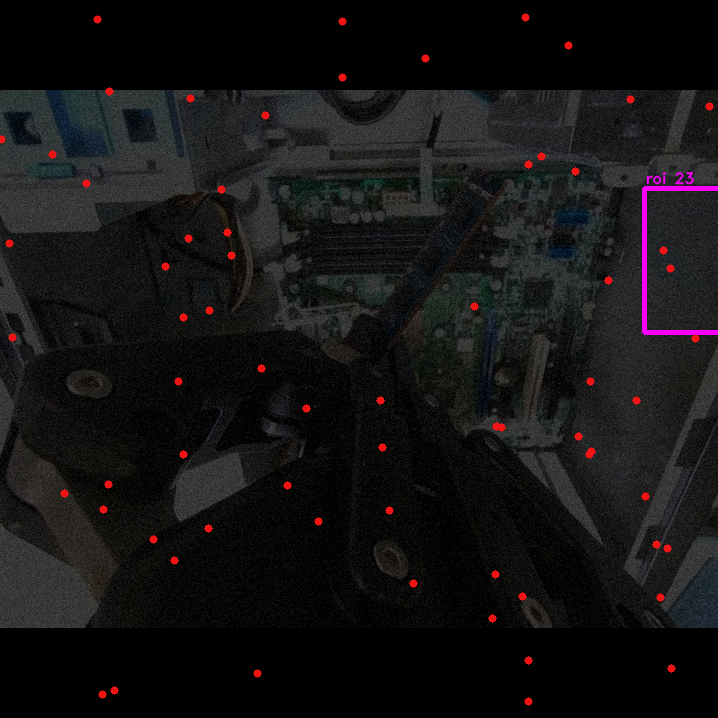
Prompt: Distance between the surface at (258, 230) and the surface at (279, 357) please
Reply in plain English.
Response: I'd say 26 centimetres.

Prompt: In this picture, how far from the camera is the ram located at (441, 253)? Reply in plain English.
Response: Close to 14 centimetres.

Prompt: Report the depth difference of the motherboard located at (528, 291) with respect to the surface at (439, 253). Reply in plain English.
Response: 21 centimetres.

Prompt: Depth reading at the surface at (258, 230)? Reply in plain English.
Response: That's 34 centimetres.

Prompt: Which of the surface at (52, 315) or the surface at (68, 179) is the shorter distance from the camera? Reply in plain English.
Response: It looks like the surface at (68, 179) is nearer.

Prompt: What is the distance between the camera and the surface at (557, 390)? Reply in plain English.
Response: It's roughly 38 centimetres from the lens.

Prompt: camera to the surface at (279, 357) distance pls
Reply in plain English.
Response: The surface at (279, 357) sits about 10 centimetres away.

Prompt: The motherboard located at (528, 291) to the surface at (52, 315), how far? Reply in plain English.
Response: I get 31 centimetres.

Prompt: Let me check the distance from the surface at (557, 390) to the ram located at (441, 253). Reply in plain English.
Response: Around 29 centimetres.

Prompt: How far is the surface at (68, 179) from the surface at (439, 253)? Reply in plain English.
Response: Straight line: 15 centimetres.

